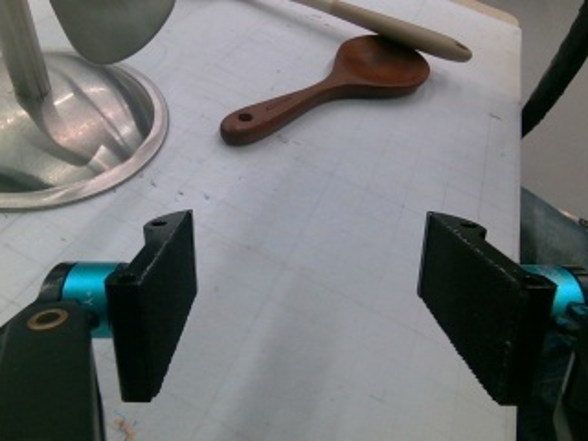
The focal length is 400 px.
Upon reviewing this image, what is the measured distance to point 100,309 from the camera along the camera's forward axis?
0.241 ft

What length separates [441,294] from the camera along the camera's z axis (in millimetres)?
101

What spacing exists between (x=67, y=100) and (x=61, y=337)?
227 millimetres

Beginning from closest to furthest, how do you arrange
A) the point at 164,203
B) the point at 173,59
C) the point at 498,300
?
1. the point at 498,300
2. the point at 164,203
3. the point at 173,59

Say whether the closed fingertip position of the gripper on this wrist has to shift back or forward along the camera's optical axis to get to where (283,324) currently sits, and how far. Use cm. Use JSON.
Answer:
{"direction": "forward", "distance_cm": 7.0}

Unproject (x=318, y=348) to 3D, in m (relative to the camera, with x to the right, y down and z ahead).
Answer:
(0.011, 0.058, 0.181)

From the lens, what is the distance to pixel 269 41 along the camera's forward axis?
0.344 m

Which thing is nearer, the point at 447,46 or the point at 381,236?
the point at 381,236

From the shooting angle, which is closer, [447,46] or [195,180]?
[195,180]

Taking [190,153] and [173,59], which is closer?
[190,153]

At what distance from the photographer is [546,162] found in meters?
1.423

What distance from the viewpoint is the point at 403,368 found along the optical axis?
0.185 meters

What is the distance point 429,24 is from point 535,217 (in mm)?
231

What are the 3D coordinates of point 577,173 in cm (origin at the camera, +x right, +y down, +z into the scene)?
(94.8, -15.7, 138.5)

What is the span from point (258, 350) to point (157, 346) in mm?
105

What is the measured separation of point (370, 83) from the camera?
0.307 m

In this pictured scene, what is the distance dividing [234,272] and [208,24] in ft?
0.813

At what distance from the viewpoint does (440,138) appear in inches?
12.12

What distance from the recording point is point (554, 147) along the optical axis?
140.6 centimetres

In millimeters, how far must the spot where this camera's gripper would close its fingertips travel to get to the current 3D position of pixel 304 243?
102

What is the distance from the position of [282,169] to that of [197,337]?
117mm

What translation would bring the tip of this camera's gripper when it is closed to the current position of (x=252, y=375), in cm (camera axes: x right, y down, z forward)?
(-2.0, 5.8, 5.2)

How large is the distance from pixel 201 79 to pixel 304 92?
76 mm

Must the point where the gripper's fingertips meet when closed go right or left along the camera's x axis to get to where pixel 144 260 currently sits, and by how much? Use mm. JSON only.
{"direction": "left", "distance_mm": 32}

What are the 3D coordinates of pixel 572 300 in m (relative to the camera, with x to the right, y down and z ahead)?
(0.053, 0.015, 0.079)

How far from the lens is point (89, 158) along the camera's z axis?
0.215 m

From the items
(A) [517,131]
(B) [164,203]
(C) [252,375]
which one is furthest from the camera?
(A) [517,131]
